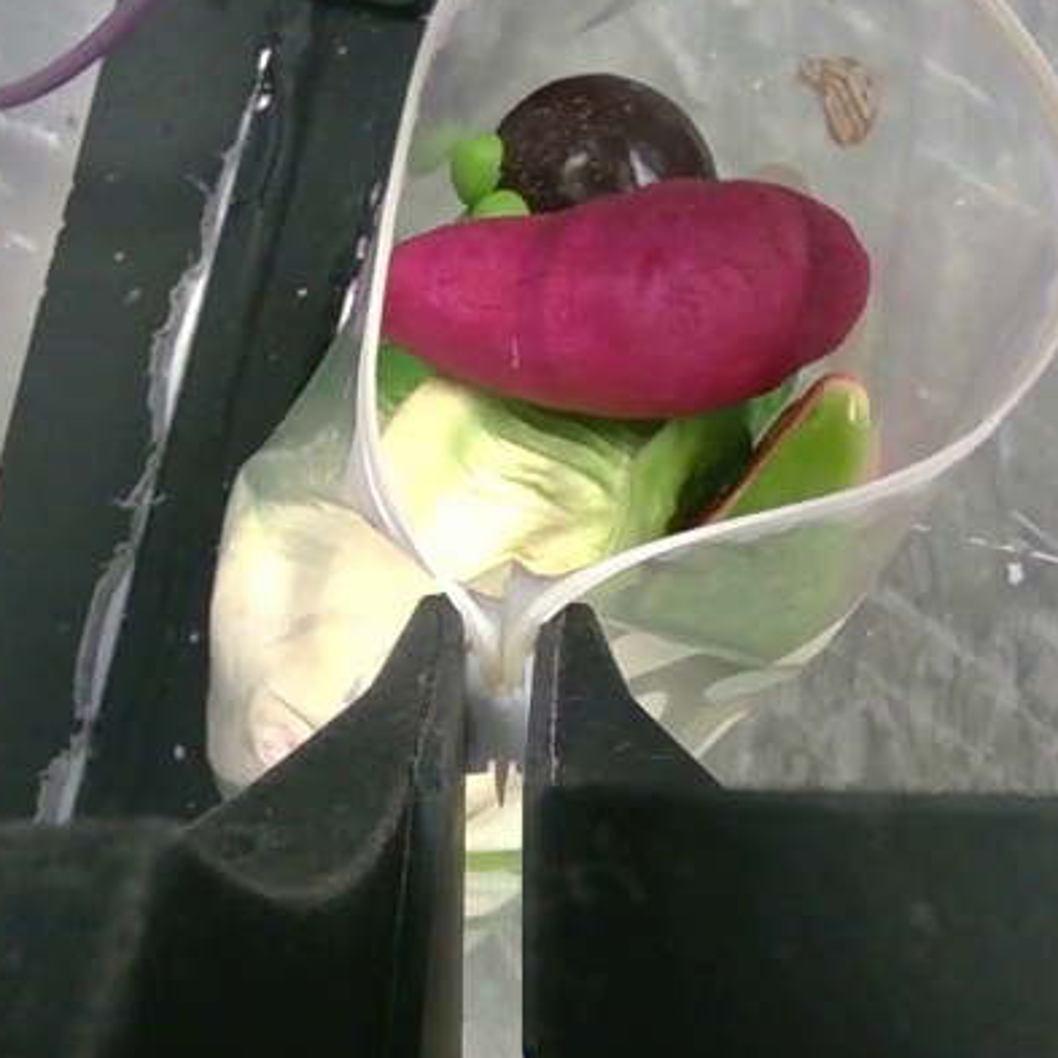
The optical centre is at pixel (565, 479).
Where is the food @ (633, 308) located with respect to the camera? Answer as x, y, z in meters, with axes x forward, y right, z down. 0.236, 0.014, -0.035
